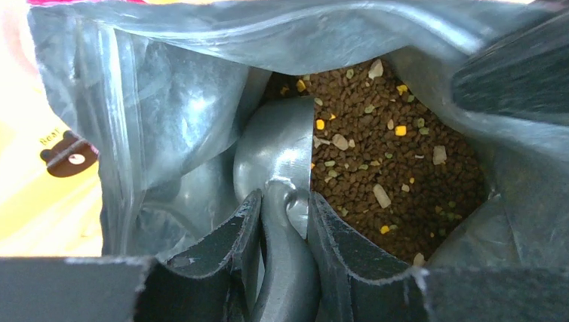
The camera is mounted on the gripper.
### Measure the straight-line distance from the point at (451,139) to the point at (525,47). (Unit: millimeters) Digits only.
311

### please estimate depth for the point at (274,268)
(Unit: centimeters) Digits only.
9.7

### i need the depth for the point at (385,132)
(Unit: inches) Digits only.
13.7

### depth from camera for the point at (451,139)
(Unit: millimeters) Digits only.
345

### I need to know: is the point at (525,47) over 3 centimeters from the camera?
yes

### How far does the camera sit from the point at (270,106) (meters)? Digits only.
0.175

